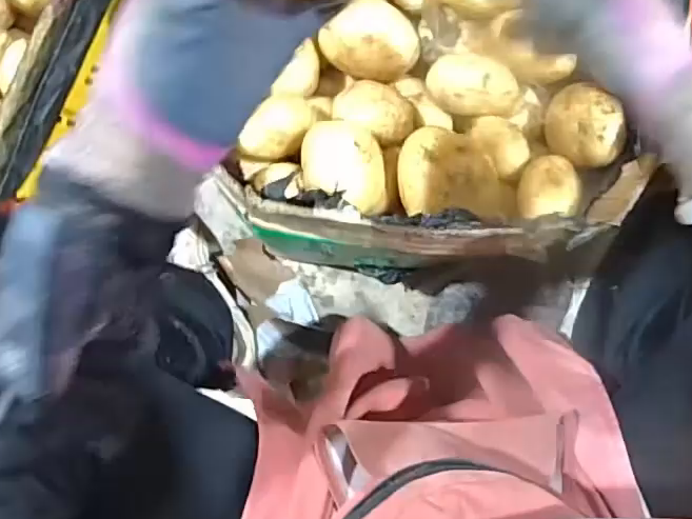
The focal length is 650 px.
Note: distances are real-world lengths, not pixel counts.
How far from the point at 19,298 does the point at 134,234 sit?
0.181 feet

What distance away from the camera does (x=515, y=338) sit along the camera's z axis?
0.570 m

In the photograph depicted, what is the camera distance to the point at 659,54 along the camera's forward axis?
11.29 inches

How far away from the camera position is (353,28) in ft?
1.816

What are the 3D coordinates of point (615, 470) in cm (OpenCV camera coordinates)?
(18.3, 13.8, 39.2)

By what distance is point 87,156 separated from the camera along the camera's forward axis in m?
0.233

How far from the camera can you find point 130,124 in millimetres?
231

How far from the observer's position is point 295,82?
22.41 inches

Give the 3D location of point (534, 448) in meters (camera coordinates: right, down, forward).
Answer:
(0.131, 0.129, 0.423)

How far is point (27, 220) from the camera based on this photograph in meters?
0.194

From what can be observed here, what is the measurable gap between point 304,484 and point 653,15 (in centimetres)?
35.9

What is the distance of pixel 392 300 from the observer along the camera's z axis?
2.499 feet

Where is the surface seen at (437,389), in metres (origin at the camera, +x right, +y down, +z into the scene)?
(0.097, 0.137, 0.670)

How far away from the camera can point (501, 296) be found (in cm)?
74.2

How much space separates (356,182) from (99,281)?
305mm
